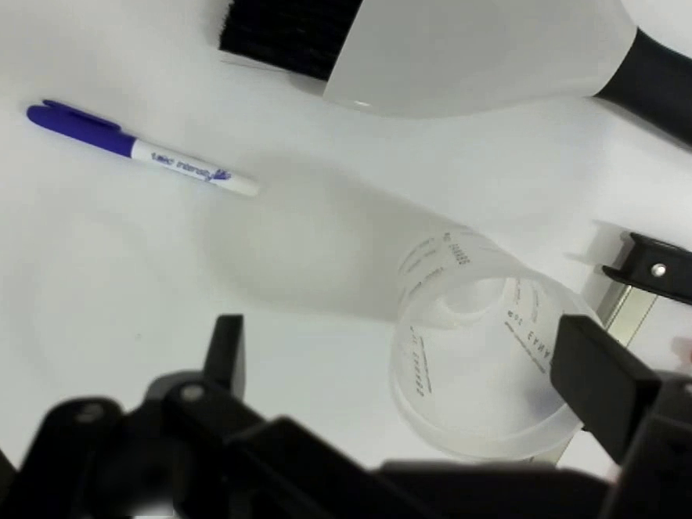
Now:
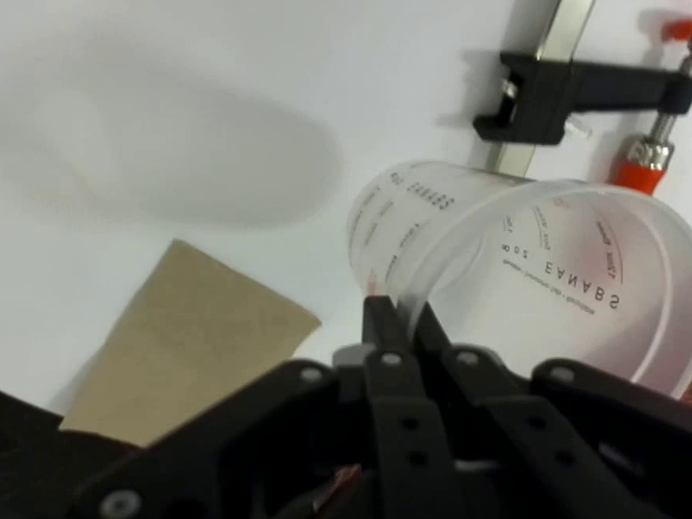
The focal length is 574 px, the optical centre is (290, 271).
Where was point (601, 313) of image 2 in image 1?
out of view
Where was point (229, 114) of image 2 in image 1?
[330, 353]
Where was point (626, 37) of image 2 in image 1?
[662, 353]
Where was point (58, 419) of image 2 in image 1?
hidden
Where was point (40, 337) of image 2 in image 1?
hidden
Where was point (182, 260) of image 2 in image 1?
hidden
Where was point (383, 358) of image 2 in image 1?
on the gripper
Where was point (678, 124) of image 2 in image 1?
out of view
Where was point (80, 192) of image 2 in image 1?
hidden
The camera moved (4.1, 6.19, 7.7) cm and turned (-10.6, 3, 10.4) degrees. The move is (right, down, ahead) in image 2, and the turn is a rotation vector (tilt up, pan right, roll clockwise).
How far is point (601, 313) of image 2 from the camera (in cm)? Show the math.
In image 1: out of view, so can't triangulate
Estimated depth ≈ 18.3 cm
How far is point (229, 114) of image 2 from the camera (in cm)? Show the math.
In image 1: (330, 353)
Lens distortion: small
Corrected for the turn = (330, 353) rotated by (10.6, -3, -10.4) degrees = (304, 241)
Parallax in y = 241 - 114 = 127 px
Pixels from centre = 241 - 271 = -30 px
Depth = (focal length × move down - pixels from centre × move ahead) / parallax = (574 × 6.19 - (-30) × 7.7) / 127 = (3553.06 - (-231)) / 127 = 3784.06 / 127 = 29.8 cm
